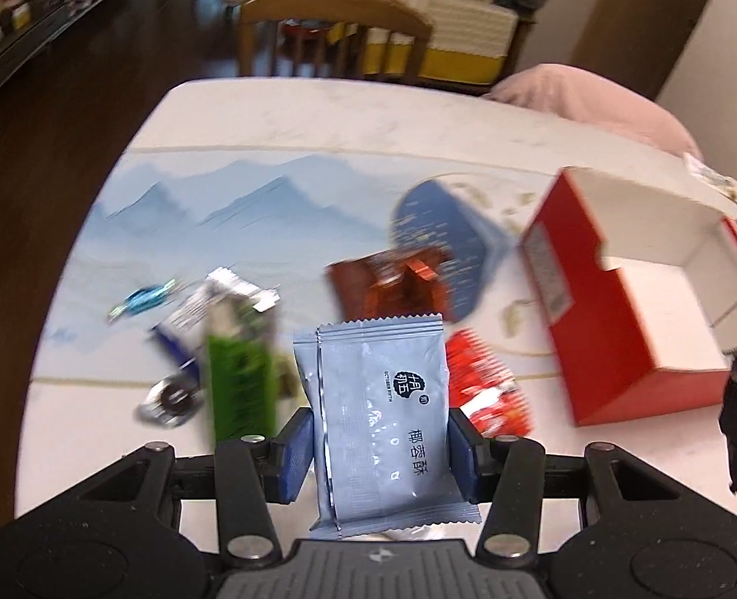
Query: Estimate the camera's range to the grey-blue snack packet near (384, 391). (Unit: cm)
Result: 14.8 cm.
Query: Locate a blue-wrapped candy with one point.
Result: (141, 300)
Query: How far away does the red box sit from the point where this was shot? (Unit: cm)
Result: 29.8 cm.
